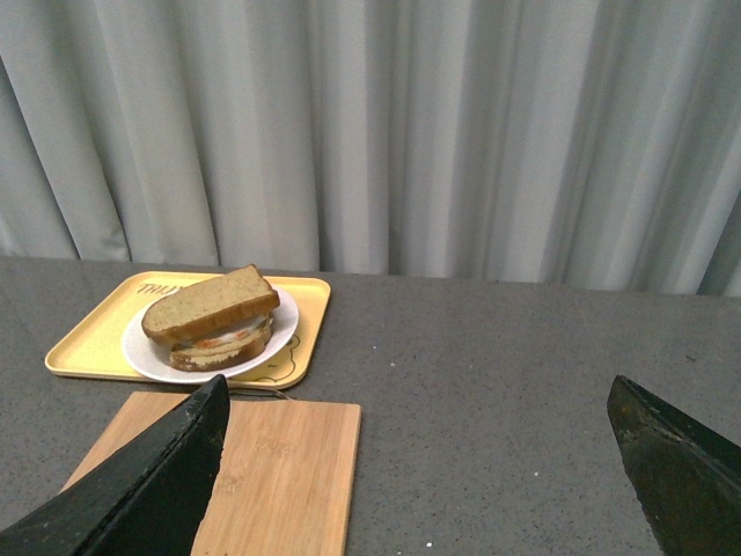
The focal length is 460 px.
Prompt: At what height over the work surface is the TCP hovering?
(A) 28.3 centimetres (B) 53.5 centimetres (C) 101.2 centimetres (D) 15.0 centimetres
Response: (A) 28.3 centimetres

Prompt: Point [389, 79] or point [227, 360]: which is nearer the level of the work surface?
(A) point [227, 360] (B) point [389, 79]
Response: (A) point [227, 360]

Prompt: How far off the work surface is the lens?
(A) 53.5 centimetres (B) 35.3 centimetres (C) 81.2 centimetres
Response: (B) 35.3 centimetres

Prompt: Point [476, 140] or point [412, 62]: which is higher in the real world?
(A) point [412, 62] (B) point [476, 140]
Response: (A) point [412, 62]

